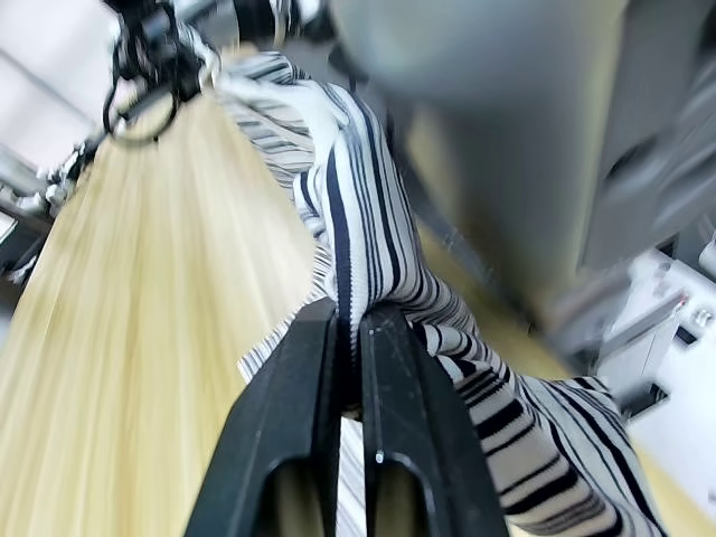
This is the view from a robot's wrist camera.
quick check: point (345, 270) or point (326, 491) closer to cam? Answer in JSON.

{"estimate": "point (326, 491)"}

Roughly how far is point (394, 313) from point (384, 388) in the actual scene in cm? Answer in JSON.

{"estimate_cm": 2.3}

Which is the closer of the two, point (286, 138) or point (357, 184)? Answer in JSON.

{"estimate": "point (357, 184)"}

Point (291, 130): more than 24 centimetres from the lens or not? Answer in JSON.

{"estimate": false}

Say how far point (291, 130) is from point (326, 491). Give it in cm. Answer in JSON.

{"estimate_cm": 15.4}

